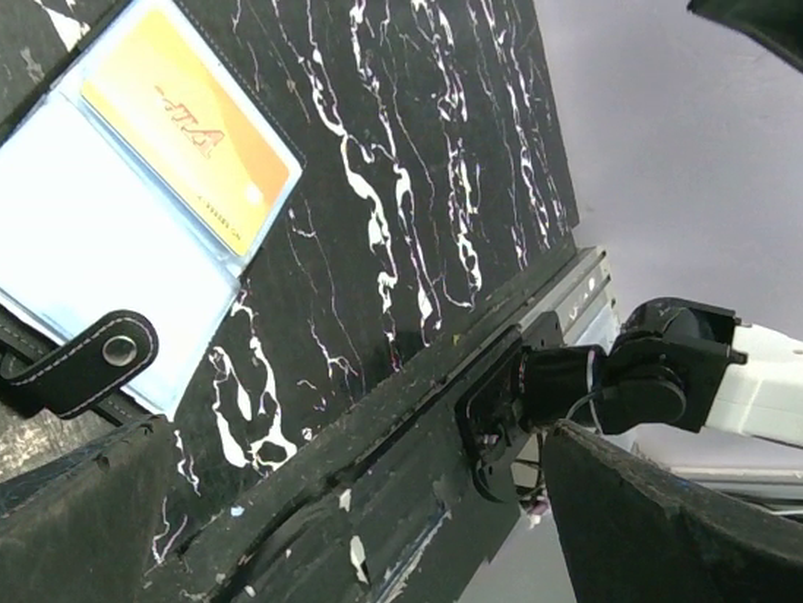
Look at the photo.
<question>Need the orange-gold credit card @ [154, 91]'s length. Measure in meters. Format: JSON</question>
<answer>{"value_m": 0.085}</answer>
<question>The orange-gold credit card @ [154, 91] is how far from the camera? Measure in meters. Format: JSON</question>
<answer>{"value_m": 0.236}</answer>
